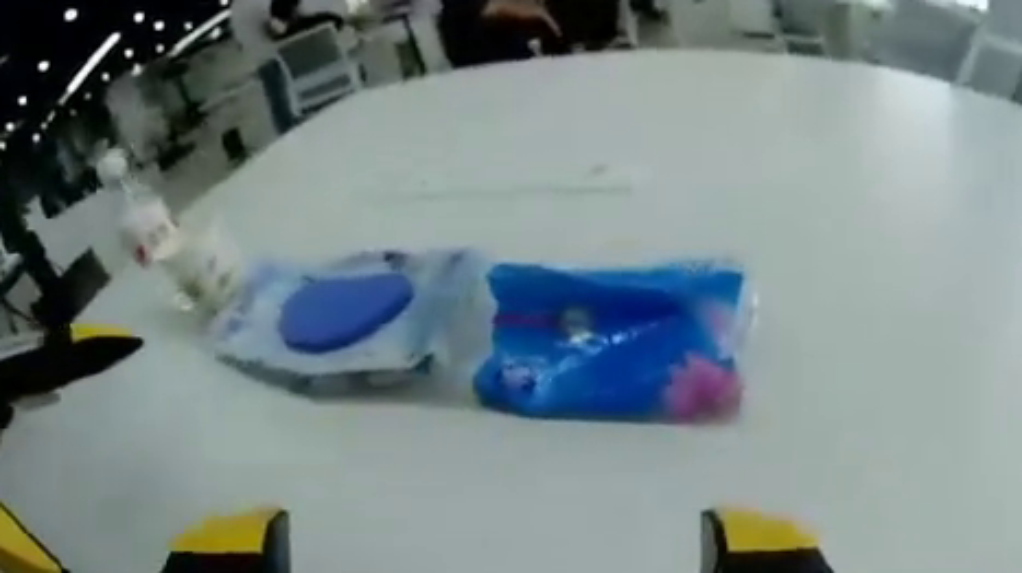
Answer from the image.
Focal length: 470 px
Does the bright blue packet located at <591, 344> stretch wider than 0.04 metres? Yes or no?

yes

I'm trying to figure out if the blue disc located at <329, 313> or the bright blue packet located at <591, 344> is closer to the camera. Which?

the bright blue packet

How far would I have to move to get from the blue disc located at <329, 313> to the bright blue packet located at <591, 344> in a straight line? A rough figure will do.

17 centimetres

